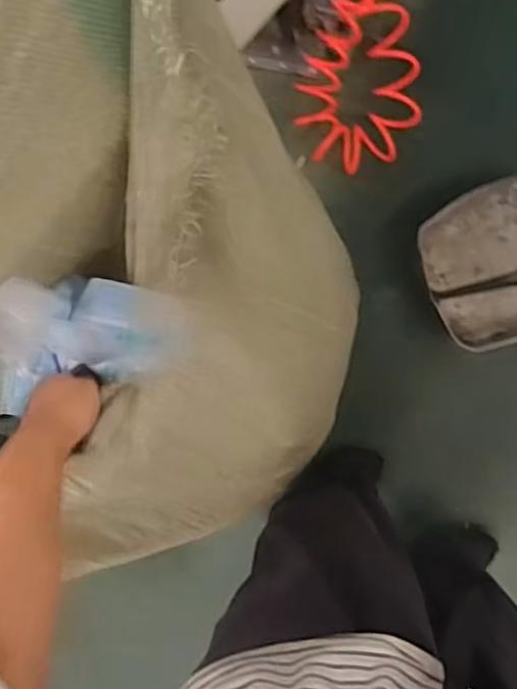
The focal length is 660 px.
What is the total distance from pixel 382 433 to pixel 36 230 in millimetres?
905

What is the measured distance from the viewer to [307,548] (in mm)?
667

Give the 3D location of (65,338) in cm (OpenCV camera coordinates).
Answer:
(-16.1, -0.5, 58.4)

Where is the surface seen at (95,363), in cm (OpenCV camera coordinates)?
(-14.3, 1.7, 60.8)

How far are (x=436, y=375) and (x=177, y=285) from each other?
789mm

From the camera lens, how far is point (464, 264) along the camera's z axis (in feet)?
4.108

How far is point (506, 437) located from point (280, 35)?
2.934 feet

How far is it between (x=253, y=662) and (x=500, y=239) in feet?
3.336

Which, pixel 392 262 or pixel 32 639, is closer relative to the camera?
pixel 32 639

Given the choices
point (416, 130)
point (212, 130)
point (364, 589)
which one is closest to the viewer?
point (212, 130)

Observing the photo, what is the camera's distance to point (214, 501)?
2.923ft

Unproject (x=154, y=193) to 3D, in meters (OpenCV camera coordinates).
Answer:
(-0.079, -0.117, 0.526)

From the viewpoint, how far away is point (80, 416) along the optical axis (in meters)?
0.583

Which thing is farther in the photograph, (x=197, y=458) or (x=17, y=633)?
(x=197, y=458)

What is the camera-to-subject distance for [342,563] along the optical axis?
62.1cm

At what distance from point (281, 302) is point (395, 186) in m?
0.641

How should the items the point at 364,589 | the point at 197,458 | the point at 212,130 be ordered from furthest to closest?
the point at 197,458 → the point at 364,589 → the point at 212,130

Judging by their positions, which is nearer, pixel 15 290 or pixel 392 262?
pixel 15 290

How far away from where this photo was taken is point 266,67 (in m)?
1.307

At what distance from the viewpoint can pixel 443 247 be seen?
1243 millimetres

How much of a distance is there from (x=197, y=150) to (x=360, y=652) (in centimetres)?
38.6

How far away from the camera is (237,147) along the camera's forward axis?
1.892 ft

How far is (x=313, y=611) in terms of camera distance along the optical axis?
1.820 feet
